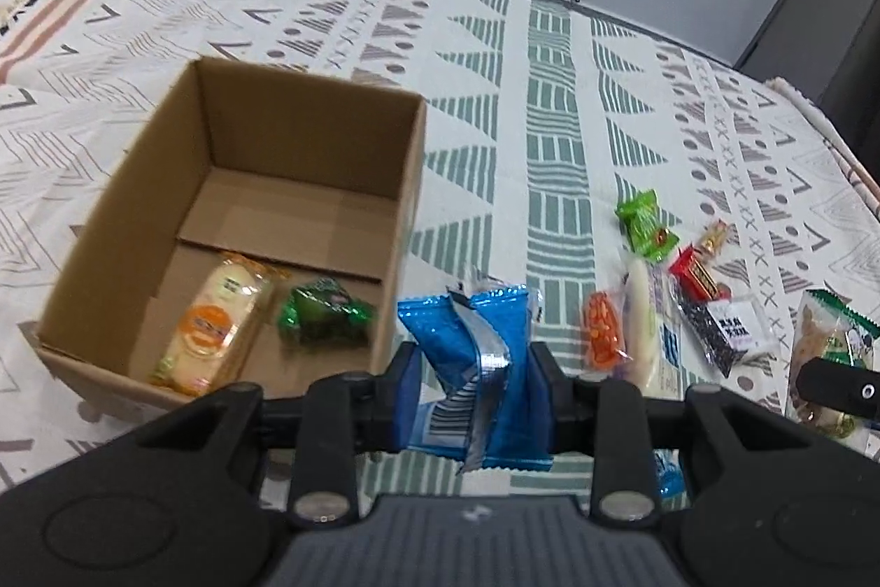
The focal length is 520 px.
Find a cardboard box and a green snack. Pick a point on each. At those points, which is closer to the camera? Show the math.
Cardboard box: pixel (296, 172), depth ≈ 34.3 cm
Green snack: pixel (320, 311), depth ≈ 26.1 cm
Compare the depths: 26.1 < 34.3
Answer: green snack
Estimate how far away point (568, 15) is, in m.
0.648
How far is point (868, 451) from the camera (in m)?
0.335
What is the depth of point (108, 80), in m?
0.378
